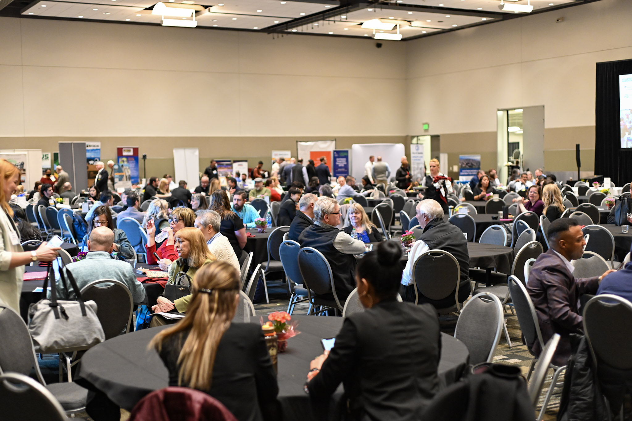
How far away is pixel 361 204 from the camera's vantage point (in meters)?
11.7

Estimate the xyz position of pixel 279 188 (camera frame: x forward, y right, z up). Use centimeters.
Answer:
(1298, -76, 45)

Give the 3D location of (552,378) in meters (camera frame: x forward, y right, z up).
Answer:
(3.83, 1.44, -1.02)

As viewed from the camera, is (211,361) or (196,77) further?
(196,77)

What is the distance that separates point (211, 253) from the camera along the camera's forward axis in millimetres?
4043

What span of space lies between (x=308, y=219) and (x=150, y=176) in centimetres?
1478

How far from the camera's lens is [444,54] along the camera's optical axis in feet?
71.7

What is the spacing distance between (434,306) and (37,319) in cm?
291

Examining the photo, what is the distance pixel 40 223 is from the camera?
37.2 feet

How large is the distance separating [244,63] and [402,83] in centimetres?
631

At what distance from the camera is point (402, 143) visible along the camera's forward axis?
24047mm

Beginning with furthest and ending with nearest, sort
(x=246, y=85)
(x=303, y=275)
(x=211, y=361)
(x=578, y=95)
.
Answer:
(x=246, y=85) > (x=578, y=95) > (x=303, y=275) > (x=211, y=361)

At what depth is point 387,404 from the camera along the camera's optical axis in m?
2.10

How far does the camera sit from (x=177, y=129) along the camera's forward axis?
66.4 feet

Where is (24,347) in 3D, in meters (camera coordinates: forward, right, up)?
(2.93, -1.36, -0.64)

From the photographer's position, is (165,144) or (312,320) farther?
(165,144)

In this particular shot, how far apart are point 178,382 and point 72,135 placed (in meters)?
18.3

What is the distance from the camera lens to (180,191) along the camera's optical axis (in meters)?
10.5

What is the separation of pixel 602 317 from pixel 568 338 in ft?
1.58

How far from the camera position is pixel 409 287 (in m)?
4.93

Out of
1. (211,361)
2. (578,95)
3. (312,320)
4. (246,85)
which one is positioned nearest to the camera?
(211,361)

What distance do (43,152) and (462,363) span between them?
59.4ft

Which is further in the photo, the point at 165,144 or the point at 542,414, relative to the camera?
the point at 165,144
